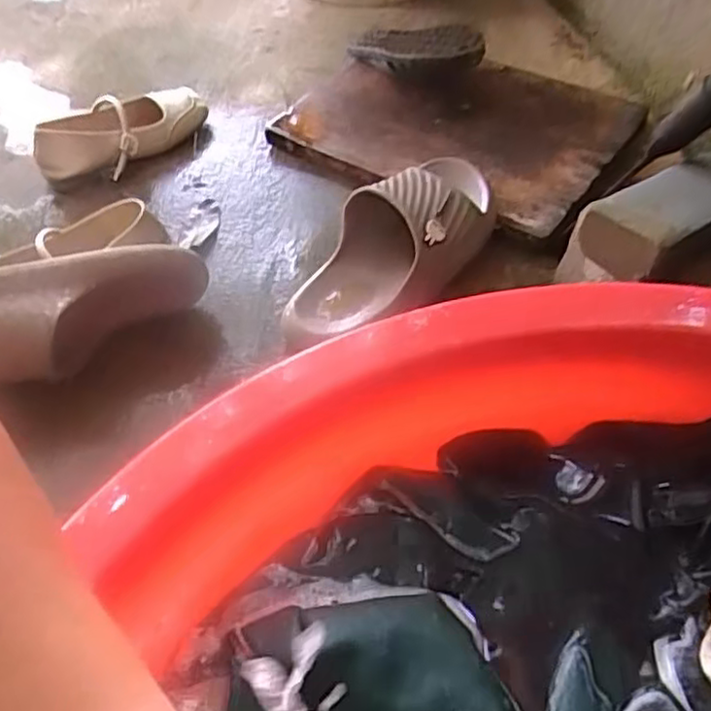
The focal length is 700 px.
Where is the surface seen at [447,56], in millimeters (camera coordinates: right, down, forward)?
(110, -358, 840)

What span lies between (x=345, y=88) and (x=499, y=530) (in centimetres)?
62.0

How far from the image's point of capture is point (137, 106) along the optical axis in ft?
2.643

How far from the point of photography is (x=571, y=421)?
0.468 metres

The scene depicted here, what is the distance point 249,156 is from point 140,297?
0.279m

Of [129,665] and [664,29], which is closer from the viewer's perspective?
[129,665]

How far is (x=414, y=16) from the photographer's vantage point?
1.038m

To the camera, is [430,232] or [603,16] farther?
[603,16]

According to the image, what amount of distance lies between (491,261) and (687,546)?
0.357 metres

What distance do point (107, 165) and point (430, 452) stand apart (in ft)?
1.738

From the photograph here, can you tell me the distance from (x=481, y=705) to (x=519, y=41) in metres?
0.989

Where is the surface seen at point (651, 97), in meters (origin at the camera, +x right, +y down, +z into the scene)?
(0.365, -0.318, 0.866)

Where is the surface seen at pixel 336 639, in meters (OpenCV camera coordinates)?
(-0.009, 0.141, 0.348)

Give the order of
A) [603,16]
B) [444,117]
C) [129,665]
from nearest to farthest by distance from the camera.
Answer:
1. [129,665]
2. [444,117]
3. [603,16]

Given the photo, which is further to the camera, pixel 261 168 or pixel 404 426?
pixel 261 168

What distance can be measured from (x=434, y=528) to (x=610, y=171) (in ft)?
1.613

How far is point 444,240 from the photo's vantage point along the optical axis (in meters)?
0.638

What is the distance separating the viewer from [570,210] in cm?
72.1

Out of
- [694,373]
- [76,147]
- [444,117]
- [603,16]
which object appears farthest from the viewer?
[603,16]

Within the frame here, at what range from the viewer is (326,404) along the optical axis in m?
0.398

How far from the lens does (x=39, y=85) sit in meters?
0.886

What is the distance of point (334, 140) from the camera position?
79.4cm

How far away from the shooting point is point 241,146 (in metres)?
0.818
